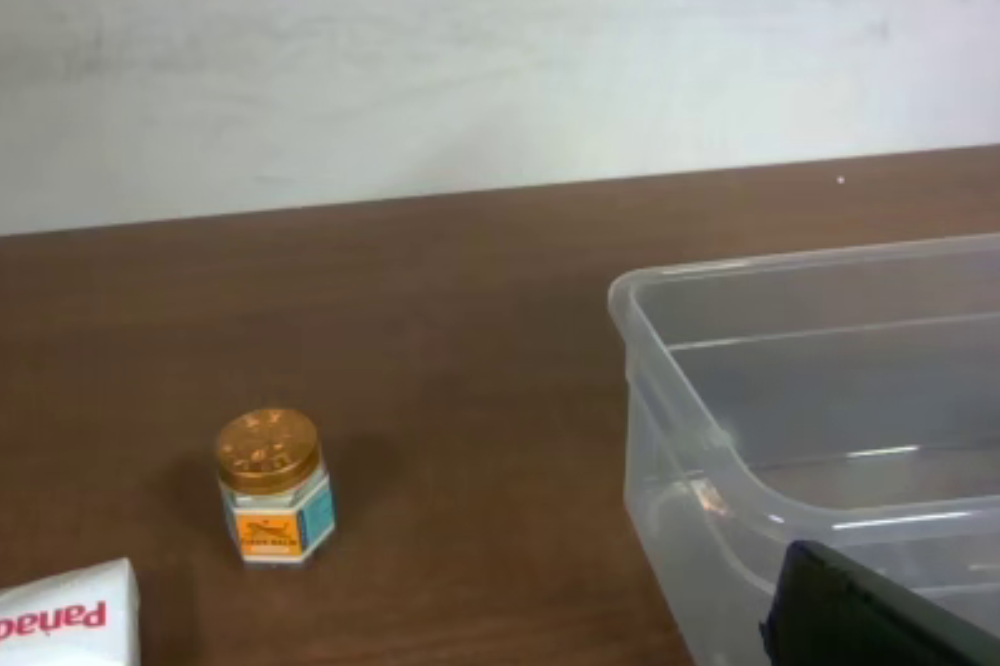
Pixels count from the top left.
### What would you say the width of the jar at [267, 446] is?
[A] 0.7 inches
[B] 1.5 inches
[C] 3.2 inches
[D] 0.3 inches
[B] 1.5 inches

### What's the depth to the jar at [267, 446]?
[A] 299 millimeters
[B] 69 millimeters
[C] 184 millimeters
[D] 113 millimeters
[A] 299 millimeters

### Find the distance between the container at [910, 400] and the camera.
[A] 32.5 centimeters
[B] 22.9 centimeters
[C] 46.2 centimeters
[A] 32.5 centimeters

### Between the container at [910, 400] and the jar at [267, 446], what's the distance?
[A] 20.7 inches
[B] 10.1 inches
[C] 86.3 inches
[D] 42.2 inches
[B] 10.1 inches

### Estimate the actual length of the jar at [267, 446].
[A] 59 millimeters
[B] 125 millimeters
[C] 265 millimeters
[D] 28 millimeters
[A] 59 millimeters

